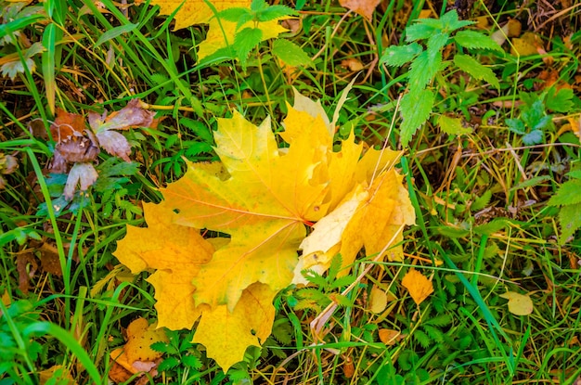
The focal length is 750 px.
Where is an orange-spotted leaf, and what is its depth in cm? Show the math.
Position in the image: (168, 263)
Edge pixels: (148, 203), (188, 327)
Span in pixels = √((188 - 148)² + (327 - 203)²) = 130 px
True span ≈ 9.4 cm
Depth = focal length × true span / span in pixels = 750 × 9.4 / 130 = 54.2 cm
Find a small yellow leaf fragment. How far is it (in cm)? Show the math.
Position in the image: (143, 340)
Edge pixels: (132, 363), (147, 320)
Span in pixels = √((147 - 132)² + (363 - 320)²) = 46 px
True span ≈ 3.4 cm
Depth = focal length × true span / span in pixels = 750 × 3.4 / 46 = 55.4 cm
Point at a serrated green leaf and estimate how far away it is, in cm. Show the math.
Position in the image: (415, 112)
Edge pixels: (402, 144), (424, 90)
Span in pixels = √((424 - 402)² + (144 - 90)²) = 58 px
True span ≈ 4.2 cm
Depth = focal length × true span / span in pixels = 750 × 4.2 / 58 = 54.3 cm
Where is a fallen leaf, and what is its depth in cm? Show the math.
Position in the image: (259, 223)
Edge pixels: (156, 295), (387, 150)
Span in pixels = √((387 - 156)² + (295 - 150)²) = 273 px
True span ≈ 19.1 cm
Depth = focal length × true span / span in pixels = 750 × 19.1 / 273 = 52.5 cm
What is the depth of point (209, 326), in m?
0.535
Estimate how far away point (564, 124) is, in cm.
63.6
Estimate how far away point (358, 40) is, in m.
0.645
